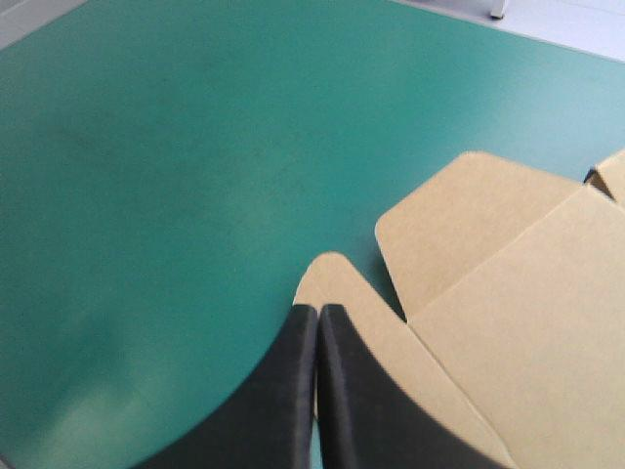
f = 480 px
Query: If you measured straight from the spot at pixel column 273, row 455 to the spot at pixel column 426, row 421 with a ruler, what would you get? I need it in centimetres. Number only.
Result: 2.4
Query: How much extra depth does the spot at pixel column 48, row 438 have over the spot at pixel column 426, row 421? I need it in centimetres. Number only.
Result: 30.2
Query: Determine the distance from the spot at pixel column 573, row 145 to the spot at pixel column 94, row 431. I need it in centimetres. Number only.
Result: 52.4
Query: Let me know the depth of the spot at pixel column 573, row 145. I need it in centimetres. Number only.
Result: 51.6
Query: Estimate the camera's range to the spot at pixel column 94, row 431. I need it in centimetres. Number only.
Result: 37.4
